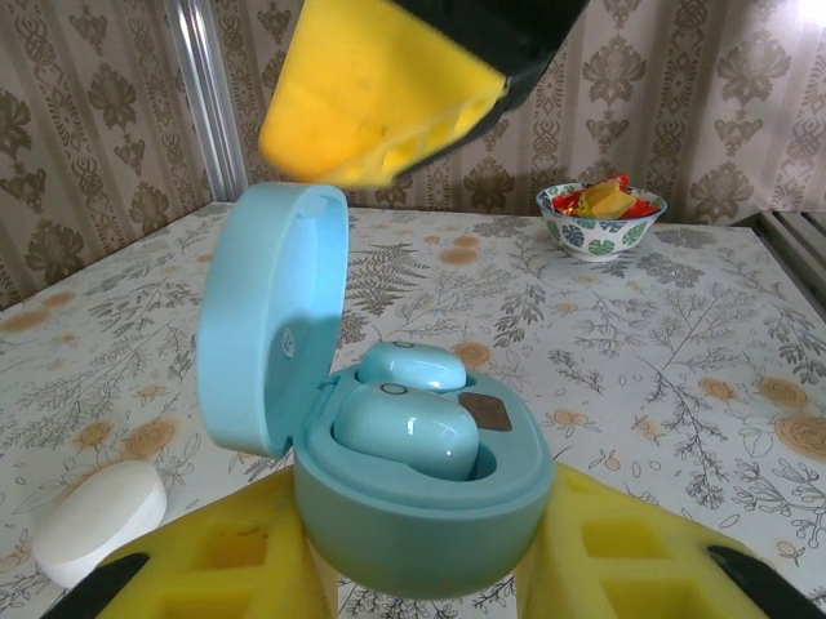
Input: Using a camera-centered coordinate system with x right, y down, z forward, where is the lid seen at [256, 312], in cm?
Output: (-1.8, 0.0, 5.6)
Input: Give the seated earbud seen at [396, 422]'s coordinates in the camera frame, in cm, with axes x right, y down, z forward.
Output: (-0.3, 1.5, 6.8)
